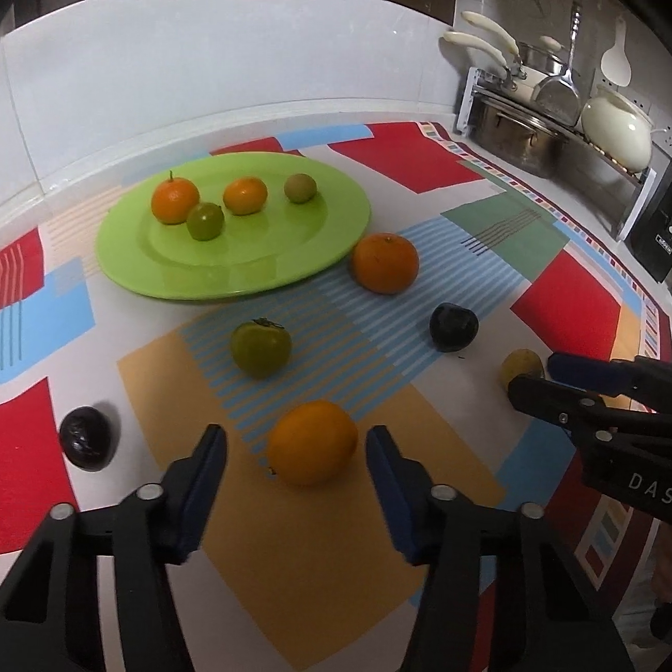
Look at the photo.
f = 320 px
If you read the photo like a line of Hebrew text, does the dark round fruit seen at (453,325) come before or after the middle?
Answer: Before
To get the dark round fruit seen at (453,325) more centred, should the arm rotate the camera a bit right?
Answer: Yes
